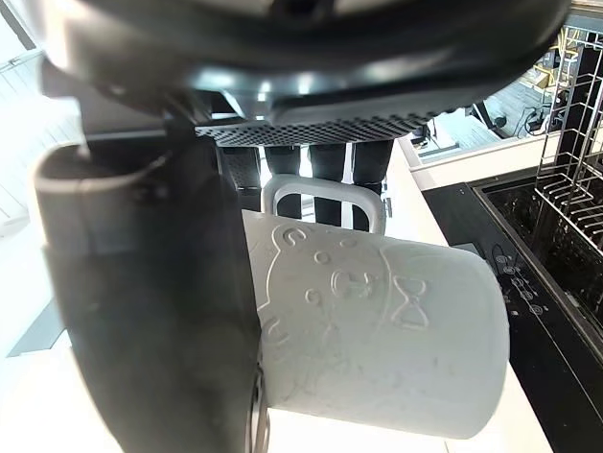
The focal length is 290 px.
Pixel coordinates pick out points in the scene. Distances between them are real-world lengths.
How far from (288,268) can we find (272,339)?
0.78 inches

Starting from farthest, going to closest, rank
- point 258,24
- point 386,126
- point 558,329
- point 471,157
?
1. point 471,157
2. point 558,329
3. point 386,126
4. point 258,24

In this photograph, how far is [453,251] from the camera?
9.2cm

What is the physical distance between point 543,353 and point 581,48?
46.5 cm

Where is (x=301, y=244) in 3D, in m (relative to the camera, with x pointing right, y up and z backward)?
(0.000, -0.005, -0.089)

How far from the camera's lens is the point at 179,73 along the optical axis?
0.045 metres

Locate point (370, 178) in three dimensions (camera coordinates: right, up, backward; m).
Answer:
(0.029, 0.020, -0.121)

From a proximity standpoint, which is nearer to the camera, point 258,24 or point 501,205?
point 258,24

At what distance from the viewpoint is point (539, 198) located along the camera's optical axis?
56.5 centimetres

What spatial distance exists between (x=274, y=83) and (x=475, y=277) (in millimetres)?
77

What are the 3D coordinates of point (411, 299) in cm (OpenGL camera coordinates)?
(3.1, -2.0, -7.9)

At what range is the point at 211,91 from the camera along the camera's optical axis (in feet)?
0.170

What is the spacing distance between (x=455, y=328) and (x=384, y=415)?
29 mm

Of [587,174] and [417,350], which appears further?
[587,174]

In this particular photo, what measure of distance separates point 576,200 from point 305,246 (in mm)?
682

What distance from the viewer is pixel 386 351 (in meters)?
0.074

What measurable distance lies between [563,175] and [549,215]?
0.115m

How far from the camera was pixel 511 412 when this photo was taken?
0.295 meters

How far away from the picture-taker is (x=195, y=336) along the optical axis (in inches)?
2.05

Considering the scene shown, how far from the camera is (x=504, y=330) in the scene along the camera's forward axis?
2.98 inches

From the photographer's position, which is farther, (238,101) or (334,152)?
(334,152)

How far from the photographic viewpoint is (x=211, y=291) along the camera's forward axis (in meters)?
0.054

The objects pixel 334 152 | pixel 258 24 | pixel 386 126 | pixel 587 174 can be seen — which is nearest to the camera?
pixel 258 24
